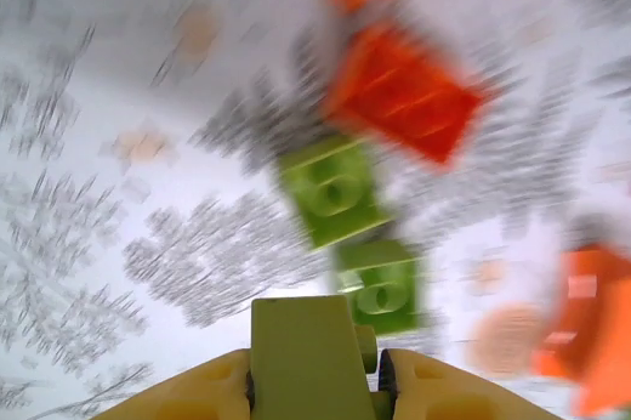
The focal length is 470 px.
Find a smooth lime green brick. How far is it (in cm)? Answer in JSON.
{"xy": [302, 336], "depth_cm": 8.5}
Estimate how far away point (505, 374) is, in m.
0.228
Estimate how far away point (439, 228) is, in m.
0.197
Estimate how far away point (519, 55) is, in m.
0.180
